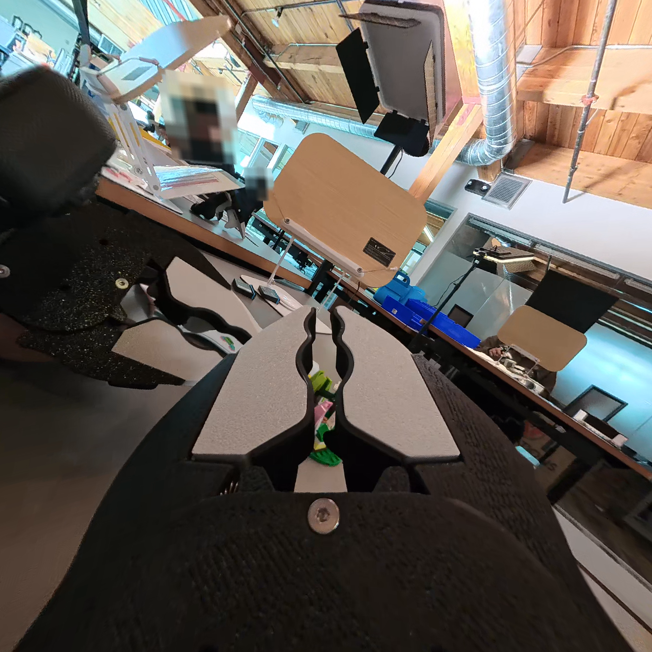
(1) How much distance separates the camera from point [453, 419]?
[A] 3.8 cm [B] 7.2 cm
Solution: B
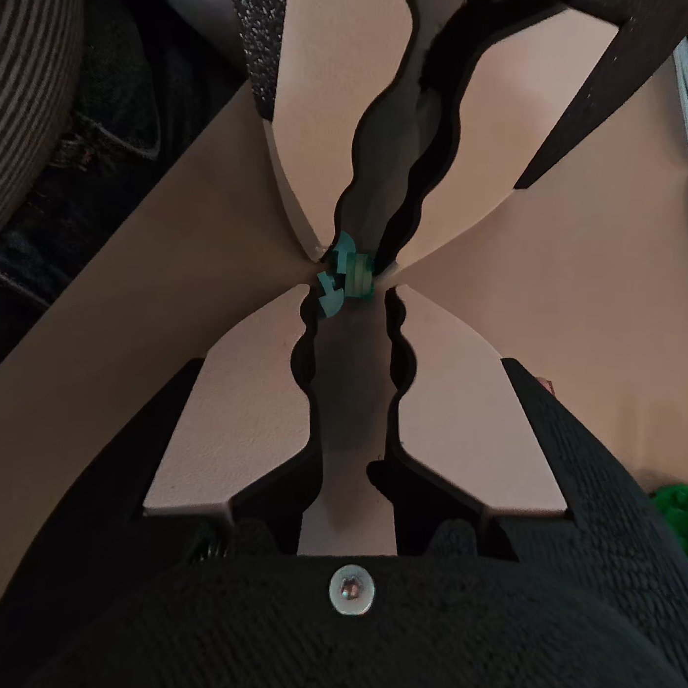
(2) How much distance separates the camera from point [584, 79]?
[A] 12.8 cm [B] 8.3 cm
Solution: B
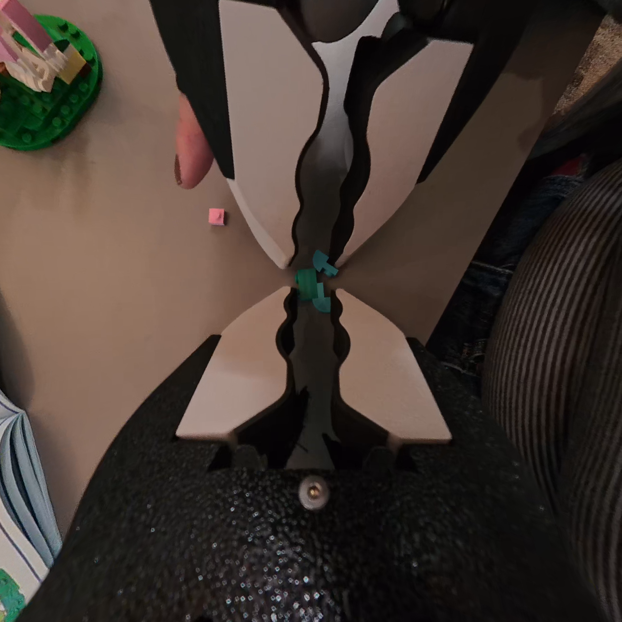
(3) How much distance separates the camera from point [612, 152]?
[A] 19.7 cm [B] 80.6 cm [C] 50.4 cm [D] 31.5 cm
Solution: A
